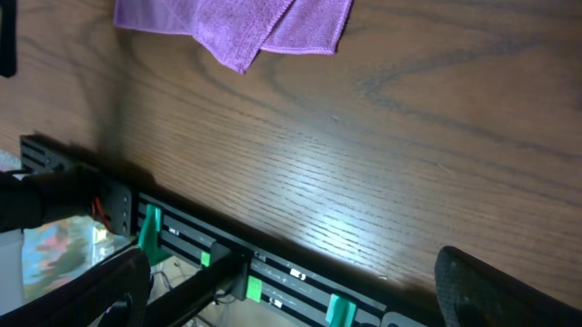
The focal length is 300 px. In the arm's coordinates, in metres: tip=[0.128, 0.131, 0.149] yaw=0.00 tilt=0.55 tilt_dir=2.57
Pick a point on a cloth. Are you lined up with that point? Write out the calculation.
Cloth: pixel (237, 26)
Spot straight below the gripper: (381, 180)
Error right in the image ≈ -0.139 m
Error up in the image ≈ 0.137 m
Image right, in the arm's axes = (cos(yaw), sin(yaw)) = (cos(0.00), sin(0.00)) = (1.000, 0.000)
Image up, in the arm's axes = (-sin(yaw), cos(yaw)) = (0.000, 1.000)
Move = error right · image right + error up · image up = -0.139 · (1.000, 0.000) + 0.137 · (0.000, 1.000) = (-0.139, 0.137) m
New position = tip + move = (0.128, 0.131) + (-0.139, 0.137) = (-0.011, 0.268) m
Length of the move = √((-0.139)² + 0.137²) = 0.195 m
Lined up (within 0.02 m)? 0.195 ≥ 0.02, so no
